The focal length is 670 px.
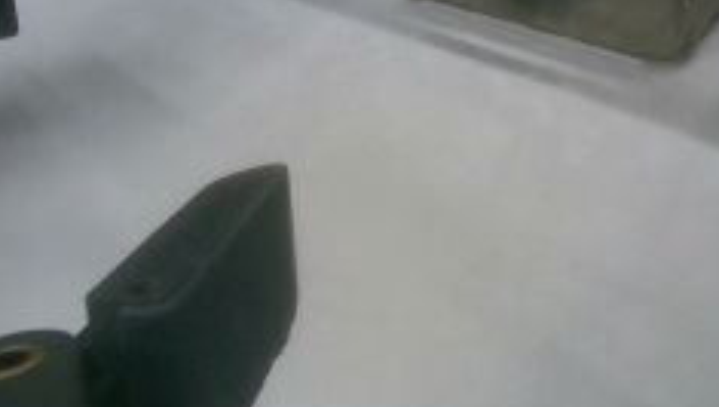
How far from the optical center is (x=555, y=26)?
10.06 inches

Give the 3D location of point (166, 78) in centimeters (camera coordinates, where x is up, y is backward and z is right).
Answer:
(6.3, -34.6, -9.3)

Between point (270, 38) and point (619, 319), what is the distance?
232 mm

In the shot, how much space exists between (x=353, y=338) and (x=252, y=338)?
0.387 feet

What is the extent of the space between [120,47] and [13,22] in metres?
0.130

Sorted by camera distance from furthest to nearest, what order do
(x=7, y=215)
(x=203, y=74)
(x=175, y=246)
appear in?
(x=203, y=74) > (x=7, y=215) > (x=175, y=246)

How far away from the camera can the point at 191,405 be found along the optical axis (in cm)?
7.2

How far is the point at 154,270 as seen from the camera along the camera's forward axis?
2.93 inches

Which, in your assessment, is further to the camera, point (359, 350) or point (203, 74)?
point (203, 74)

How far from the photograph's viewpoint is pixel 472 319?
0.191 meters

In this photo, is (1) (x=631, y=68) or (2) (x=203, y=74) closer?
(1) (x=631, y=68)

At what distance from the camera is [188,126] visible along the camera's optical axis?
310 millimetres

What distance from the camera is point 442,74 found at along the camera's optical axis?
0.272 m

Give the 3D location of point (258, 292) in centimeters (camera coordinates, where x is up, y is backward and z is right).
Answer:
(-1.1, -8.7, -1.2)

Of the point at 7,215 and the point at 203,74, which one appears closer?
the point at 7,215

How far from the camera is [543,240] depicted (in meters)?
0.200

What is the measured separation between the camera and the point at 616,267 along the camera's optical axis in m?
0.184

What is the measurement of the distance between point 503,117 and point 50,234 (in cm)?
18.6

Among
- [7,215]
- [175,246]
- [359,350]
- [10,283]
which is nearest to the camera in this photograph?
[175,246]

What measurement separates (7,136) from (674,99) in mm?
314

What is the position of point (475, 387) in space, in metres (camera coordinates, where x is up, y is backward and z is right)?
(-0.049, -0.177, 0.031)

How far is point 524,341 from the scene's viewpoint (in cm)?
18.0

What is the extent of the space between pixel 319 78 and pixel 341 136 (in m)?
0.045
